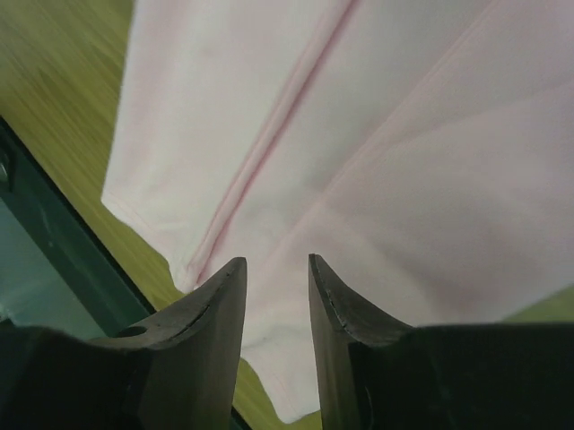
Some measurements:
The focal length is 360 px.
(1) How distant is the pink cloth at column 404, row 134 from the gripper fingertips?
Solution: 7.7 centimeters
